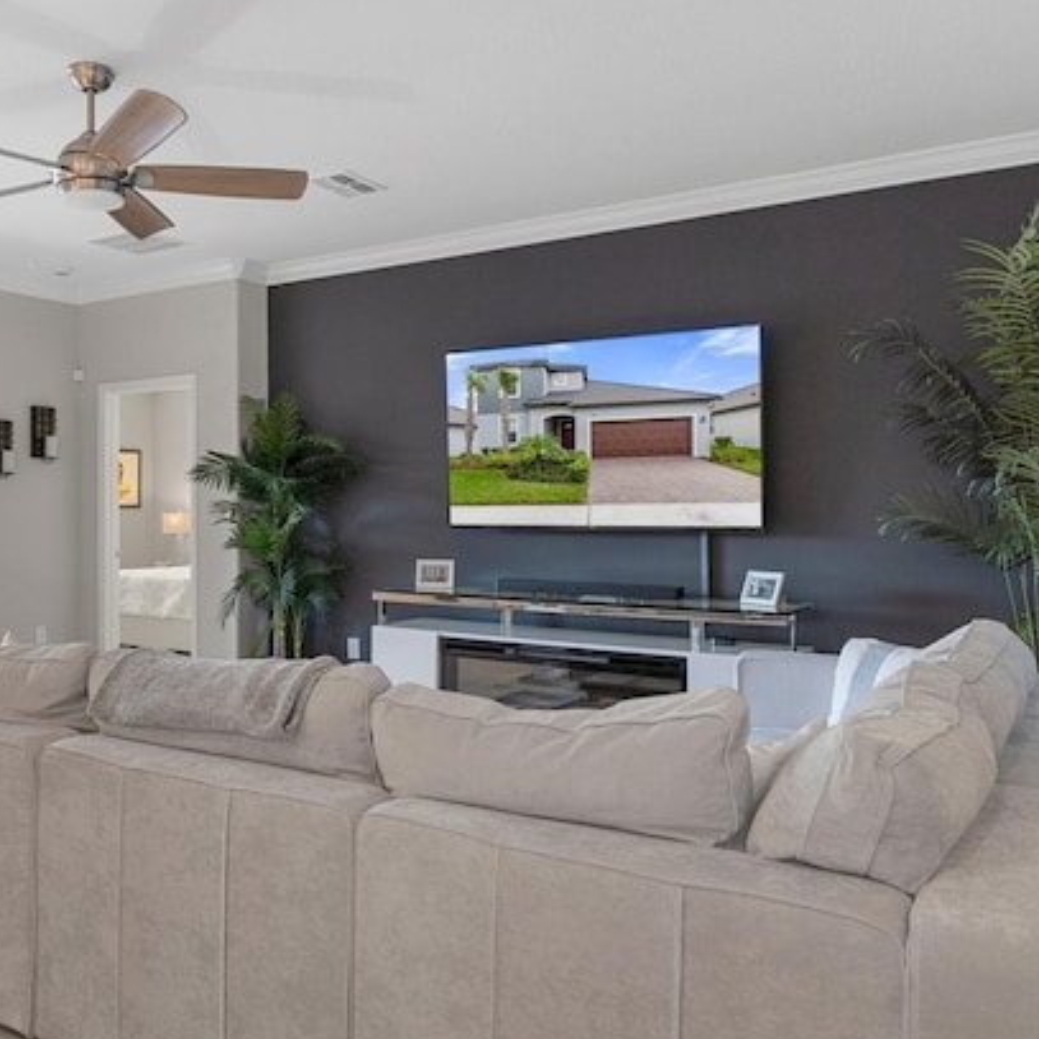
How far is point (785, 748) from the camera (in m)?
1.740
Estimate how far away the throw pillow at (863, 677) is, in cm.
300.2
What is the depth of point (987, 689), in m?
2.172
